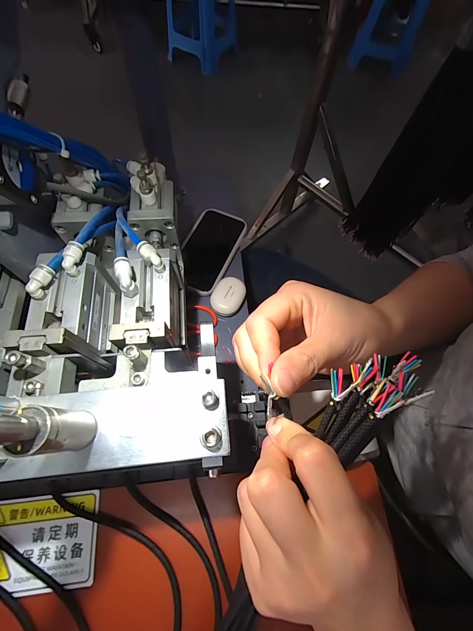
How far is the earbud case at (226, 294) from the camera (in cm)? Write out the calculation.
Edge pixels: (227, 276), (227, 317)
True size ≈ 5.9 cm
Size in the image = 317 - 276 = 41 px
Focal length ≈ 280 px
Distance from the camera = focal length · true size / size in the image = 280 · 5.9 / 41 = 40.3 cm
